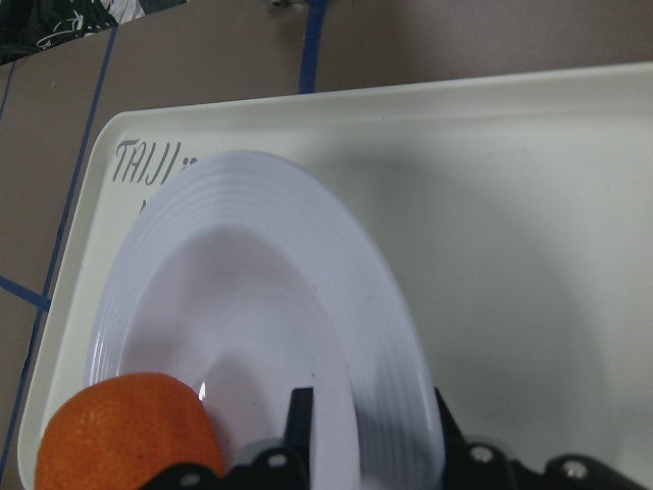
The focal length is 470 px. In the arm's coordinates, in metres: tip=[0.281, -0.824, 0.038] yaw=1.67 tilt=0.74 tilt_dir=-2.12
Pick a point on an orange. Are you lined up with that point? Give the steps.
Orange: pixel (130, 426)
Spot straight below the gripper: (364, 419)
Gap right in the image ≈ -0.057 m
Gap up in the image ≈ 0.000 m
Image right, in the arm's axes = (cos(yaw), sin(yaw)) = (cos(1.67), sin(1.67)) = (-0.099, 0.995)
Image up, in the arm's axes = (-sin(yaw), cos(yaw)) = (-0.995, -0.099)
Move = gap right × image right + gap up × image up = -0.057 × (-0.099, 0.995) + 0.000 × (-0.995, -0.099) = (0.006, -0.057) m
Goal = tip + move = (0.281, -0.824) + (0.006, -0.057) = (0.287, -0.881) m
Distance to move = √(0.006² + (-0.057)²) = 0.057 m
Lined up (within 0.02 m)? 0.057 ≥ 0.02, so no
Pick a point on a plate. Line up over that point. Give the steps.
Plate: pixel (250, 291)
Spot straight below the gripper: (364, 419)
Gap right in the image ≈ -0.035 m
Gap up in the image ≈ 0.046 m
Image right, in the arm's axes = (cos(yaw), sin(yaw)) = (cos(1.67), sin(1.67)) = (-0.099, 0.995)
Image up, in the arm's axes = (-sin(yaw), cos(yaw)) = (-0.995, -0.099)
Move = gap right × image right + gap up × image up = -0.035 × (-0.099, 0.995) + 0.046 × (-0.995, -0.099) = (-0.042, -0.039) m
Goal = tip + move = (0.281, -0.824) + (-0.042, -0.039) = (0.239, -0.863) m
Distance to move = √((-0.042)² + (-0.039)²) = 0.057 m
Lined up before moving (within 0.02 m)? 0.057 ≥ 0.02, so no
